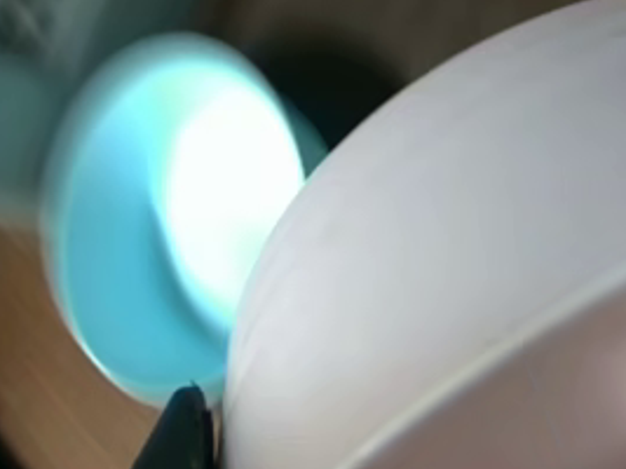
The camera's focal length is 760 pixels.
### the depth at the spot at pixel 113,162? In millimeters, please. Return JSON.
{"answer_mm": 295}

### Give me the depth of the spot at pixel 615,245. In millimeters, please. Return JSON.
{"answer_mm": 60}

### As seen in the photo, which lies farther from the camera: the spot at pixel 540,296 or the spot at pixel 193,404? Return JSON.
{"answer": "spot at pixel 193,404"}

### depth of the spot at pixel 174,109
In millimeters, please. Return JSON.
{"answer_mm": 285}

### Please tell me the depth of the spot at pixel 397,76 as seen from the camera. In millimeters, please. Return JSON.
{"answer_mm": 261}

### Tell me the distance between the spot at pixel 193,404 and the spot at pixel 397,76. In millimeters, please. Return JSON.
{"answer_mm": 192}

